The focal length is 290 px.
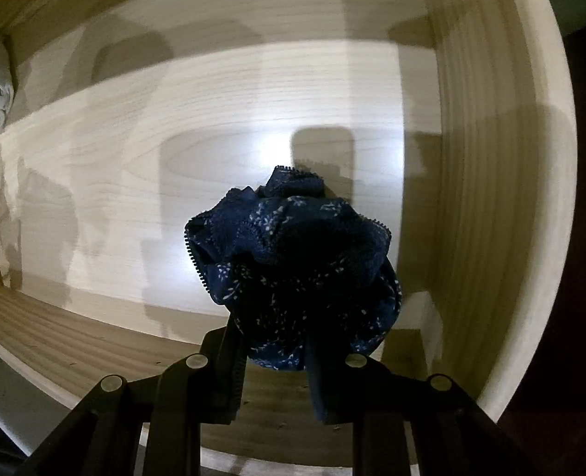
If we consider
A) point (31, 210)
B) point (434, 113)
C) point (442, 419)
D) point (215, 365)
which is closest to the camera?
point (442, 419)

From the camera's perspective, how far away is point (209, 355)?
0.275 ft

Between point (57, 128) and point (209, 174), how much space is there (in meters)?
0.136

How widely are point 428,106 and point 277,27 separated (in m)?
0.083

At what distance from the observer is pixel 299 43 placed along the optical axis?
0.377 ft

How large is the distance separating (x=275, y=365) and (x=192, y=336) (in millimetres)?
93

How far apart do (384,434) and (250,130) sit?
13.2cm

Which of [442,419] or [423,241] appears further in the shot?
[423,241]

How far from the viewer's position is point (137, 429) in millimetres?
60

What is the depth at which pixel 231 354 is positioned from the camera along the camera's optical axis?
85mm

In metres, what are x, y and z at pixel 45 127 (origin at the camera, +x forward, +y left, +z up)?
(0.144, 0.188, 0.085)

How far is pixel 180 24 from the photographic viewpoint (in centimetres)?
11.7

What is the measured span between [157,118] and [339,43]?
0.103 meters

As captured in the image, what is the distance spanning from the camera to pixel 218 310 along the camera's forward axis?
16.0 cm

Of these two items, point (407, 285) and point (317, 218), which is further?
point (407, 285)

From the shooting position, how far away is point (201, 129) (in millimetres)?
133

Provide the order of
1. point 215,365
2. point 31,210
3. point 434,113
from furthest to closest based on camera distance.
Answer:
point 31,210 > point 434,113 > point 215,365

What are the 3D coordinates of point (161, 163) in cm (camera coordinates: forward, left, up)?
(14.1, 7.2, 4.1)

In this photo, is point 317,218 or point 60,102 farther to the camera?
point 60,102

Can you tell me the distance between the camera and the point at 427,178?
125 mm

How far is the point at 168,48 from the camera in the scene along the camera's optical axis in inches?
4.79

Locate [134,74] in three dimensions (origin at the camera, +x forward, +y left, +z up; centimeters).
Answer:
(12.8, 9.1, 9.6)

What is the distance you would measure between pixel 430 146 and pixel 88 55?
0.219m
